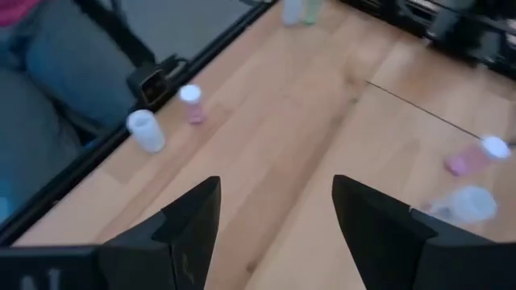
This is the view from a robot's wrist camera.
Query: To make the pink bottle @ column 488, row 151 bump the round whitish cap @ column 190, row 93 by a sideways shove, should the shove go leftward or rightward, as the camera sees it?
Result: leftward
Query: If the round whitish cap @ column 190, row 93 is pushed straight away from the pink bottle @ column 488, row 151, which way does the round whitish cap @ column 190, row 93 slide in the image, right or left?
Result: left
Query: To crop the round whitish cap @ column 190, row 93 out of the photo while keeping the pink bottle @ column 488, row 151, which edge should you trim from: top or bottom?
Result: top
